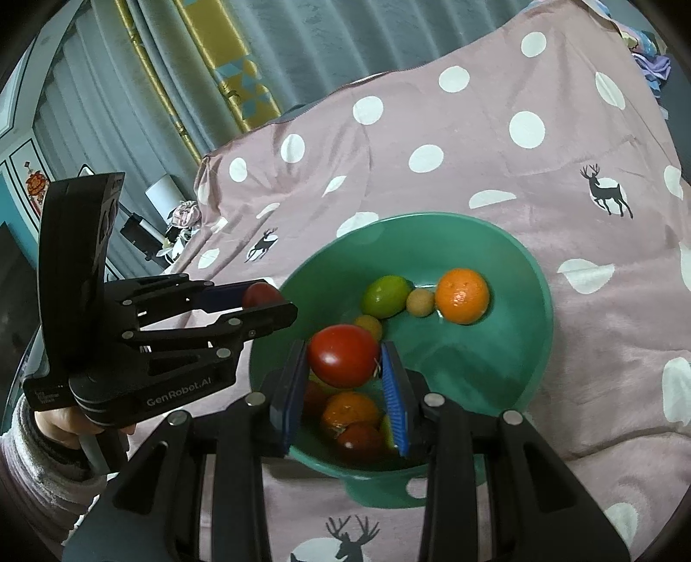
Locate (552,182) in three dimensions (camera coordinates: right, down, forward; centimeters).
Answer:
(30.0, -14.6, 28.2)

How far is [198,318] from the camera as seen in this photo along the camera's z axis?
15.37 inches

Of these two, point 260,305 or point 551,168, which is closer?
point 260,305

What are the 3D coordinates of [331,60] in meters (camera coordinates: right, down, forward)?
(-0.056, -0.795, 0.701)

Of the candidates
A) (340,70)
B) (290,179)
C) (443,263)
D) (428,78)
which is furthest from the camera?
(340,70)

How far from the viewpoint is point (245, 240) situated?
52.8 cm

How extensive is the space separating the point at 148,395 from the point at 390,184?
448 mm

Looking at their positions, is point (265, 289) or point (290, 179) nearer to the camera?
point (265, 289)

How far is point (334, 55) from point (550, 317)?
1020mm

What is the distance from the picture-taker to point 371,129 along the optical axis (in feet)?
1.598

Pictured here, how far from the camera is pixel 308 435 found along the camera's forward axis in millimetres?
150

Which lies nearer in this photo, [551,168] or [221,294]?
[221,294]

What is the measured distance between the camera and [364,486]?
9.1 cm

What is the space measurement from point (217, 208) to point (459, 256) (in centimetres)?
71.8

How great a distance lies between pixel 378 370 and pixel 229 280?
15.00 inches

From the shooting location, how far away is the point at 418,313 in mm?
227

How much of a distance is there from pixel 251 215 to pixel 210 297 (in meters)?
0.539

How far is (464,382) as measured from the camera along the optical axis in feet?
0.579

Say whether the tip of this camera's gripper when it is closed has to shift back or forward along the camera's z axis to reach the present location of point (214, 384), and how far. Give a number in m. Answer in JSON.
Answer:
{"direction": "back", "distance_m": 0.028}

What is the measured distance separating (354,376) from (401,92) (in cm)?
55.9

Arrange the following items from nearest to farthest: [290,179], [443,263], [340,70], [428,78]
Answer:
[443,263] → [428,78] → [290,179] → [340,70]

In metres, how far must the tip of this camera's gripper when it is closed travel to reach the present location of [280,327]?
0.056

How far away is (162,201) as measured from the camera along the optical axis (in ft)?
3.477

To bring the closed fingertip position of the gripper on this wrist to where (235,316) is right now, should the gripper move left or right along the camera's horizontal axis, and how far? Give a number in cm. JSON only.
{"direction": "left", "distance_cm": 6.4}

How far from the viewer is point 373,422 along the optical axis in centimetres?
15.8

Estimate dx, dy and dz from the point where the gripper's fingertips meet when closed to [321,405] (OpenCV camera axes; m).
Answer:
(-0.019, 0.050, 0.044)

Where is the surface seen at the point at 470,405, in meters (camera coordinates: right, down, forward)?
(0.089, 0.088, 0.161)
